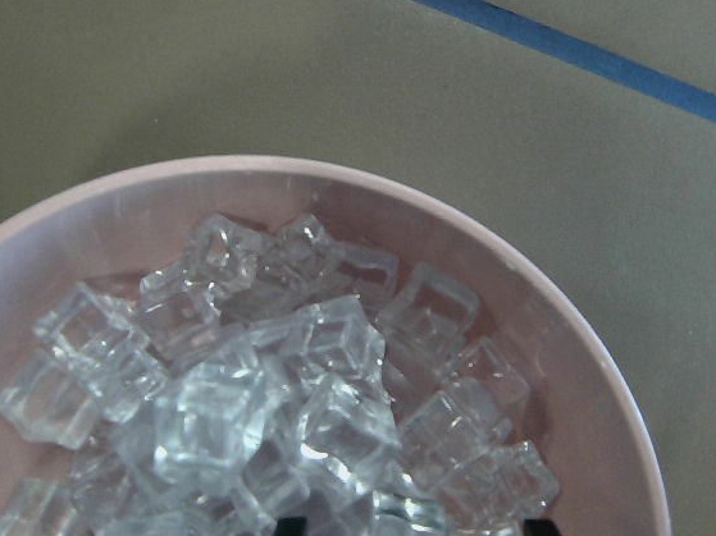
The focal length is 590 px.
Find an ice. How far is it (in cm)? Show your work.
Position in the image: (45, 402)
Opposite edges: (15, 379), (86, 437)
Apparent size = sqrt((86 - 15)^2 + (437 - 379)^2) = 92 px
Physical size: about 2.8 cm
Depth = focal length * physical size / apparent size = 590 * 2.8 / 92 = 18.0 cm
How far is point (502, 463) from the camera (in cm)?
18.5
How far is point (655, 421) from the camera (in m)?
0.240
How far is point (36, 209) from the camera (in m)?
0.133
